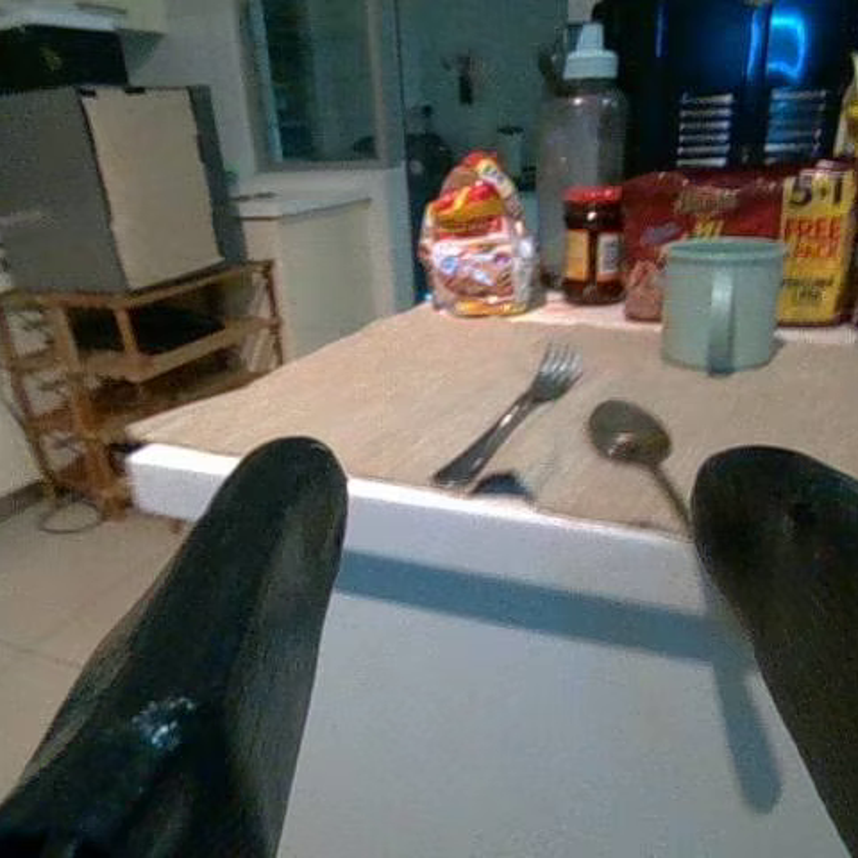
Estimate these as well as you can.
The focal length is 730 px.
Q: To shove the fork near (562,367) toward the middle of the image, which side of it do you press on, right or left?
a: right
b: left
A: a
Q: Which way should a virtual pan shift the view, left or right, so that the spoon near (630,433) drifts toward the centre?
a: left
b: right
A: b
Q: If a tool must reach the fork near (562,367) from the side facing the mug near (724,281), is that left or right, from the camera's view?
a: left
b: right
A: b
